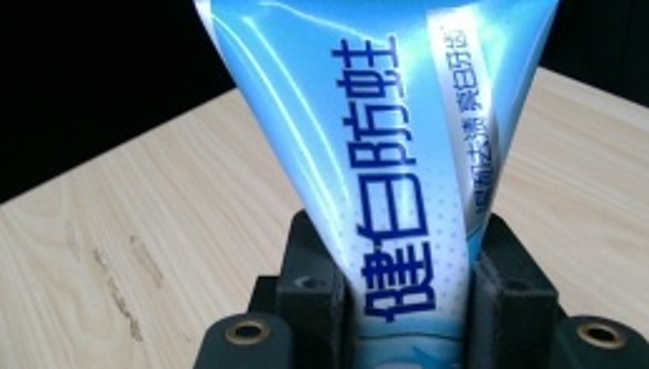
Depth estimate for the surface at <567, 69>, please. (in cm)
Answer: Relative to the camera, the surface at <567, 69> sits at a depth of 136.3 centimeters.
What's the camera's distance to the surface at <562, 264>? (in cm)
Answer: The depth of the surface at <562, 264> is 27.0 centimeters.
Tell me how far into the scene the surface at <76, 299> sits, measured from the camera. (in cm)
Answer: The surface at <76, 299> is at a depth of 32.4 centimeters.
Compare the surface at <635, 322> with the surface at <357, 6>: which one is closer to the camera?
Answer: Checking the surface at <635, 322> against the surface at <357, 6>, the one with less depth is the surface at <357, 6>.
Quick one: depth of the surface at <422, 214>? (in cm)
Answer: From the look of it, the surface at <422, 214> is 8.2 centimeters from the camera.
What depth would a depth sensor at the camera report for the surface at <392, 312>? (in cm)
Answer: The distance from the camera to the surface at <392, 312> is 8.1 centimeters.
